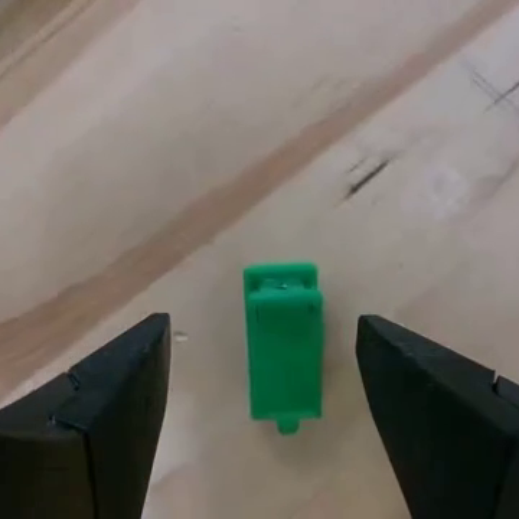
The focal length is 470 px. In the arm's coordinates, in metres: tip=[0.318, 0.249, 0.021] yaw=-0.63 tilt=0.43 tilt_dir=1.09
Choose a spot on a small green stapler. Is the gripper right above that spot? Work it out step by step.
Small green stapler: at (283, 342)
Going straight down, the gripper lands at: (265, 345)
Error right in the image ≈ 0.004 m
Error up in the image ≈ 0.001 m
Image right, in the arm's axes = (cos(yaw), sin(yaw)) = (cos(-0.63), sin(-0.63)) = (0.808, -0.589)
Image up, in the arm's axes = (-sin(yaw), cos(yaw)) = (0.589, 0.808)
Move = error right × image right + error up × image up = 0.004 × (0.808, -0.589) + 0.001 × (0.589, 0.808) = (0.004, -0.002) m
New position = tip + move = (0.318, 0.249) + (0.004, -0.002) = (0.322, 0.247) m
Distance to move = √(0.004² + (-0.002)²) = 0.004 m
Lined up (within 0.02 m)? 0.004 < 0.02, so yes
